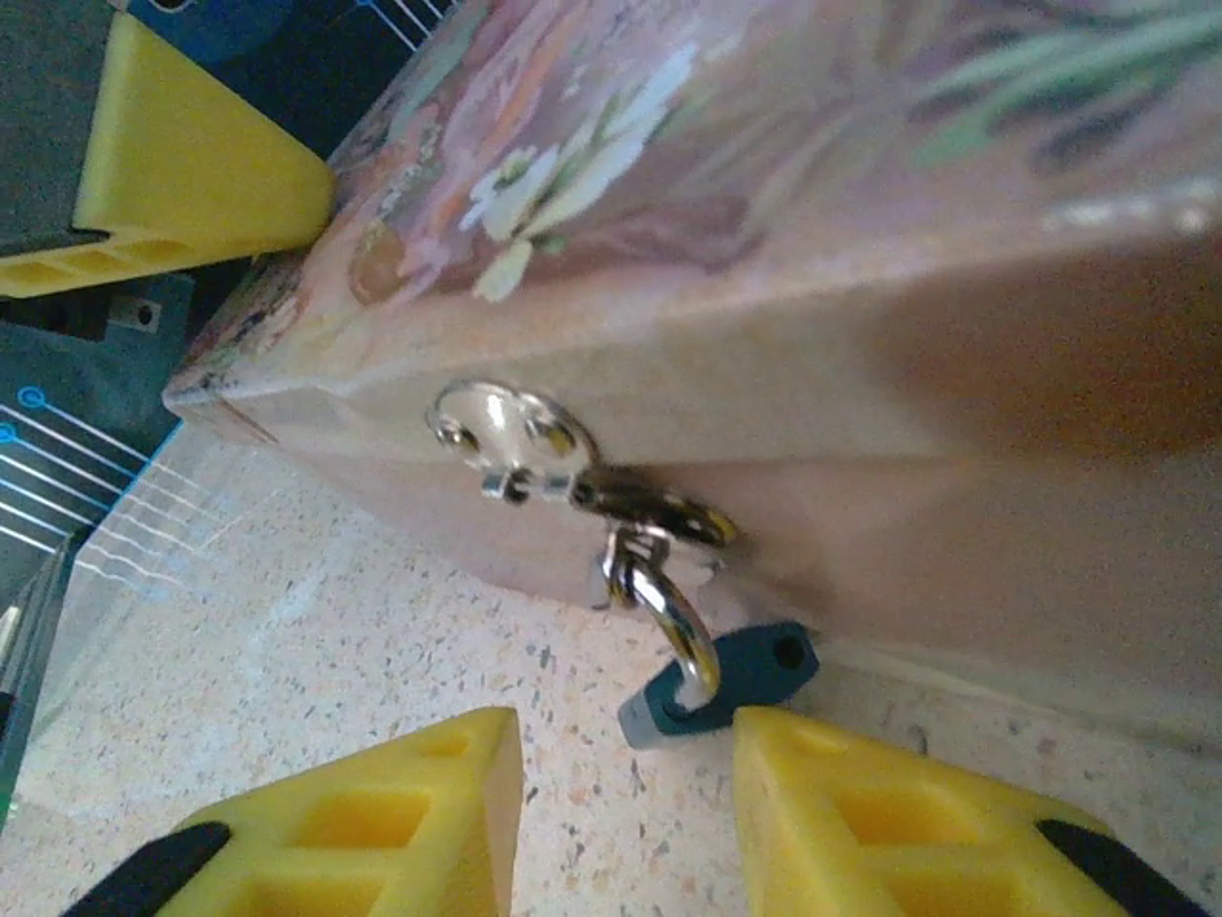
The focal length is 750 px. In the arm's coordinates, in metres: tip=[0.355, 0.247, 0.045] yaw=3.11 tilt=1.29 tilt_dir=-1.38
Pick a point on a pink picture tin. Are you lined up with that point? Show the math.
Pink picture tin: at (860, 249)
Going straight down, the gripper lands at: (770, 823)
Offset right in the image ≈ 0.053 m
Offset up in the image ≈ -0.003 m
Image right, in the arm's axes = (cos(yaw), sin(yaw)) = (cos(3.11), sin(3.11)) = (-1.000, 0.032)
Image up, in the arm's axes = (-sin(yaw), cos(yaw)) = (-0.032, -1.000)
Move = offset right × image right + offset up × image up = 0.053 × (-1.000, 0.032) + (-0.003) × (-0.032, -1.000) = (-0.053, 0.005) m
Target = tip + move = (0.355, 0.247) + (-0.053, 0.005) = (0.302, 0.252) m
Distance to move = √((-0.053)² + 0.005²) = 0.053 m
Lined up (within 0.02 m)? 0.053 ≥ 0.02, so no
